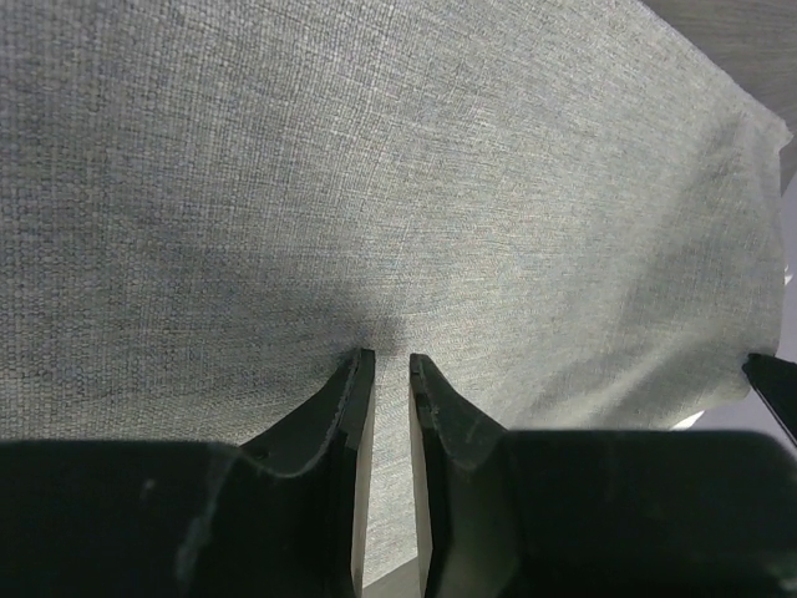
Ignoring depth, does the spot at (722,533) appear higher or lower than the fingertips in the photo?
Lower

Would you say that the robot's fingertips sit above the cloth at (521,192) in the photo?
No

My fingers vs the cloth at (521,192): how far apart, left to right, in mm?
43 mm right

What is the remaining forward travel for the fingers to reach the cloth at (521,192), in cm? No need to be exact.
Approx. 5 cm

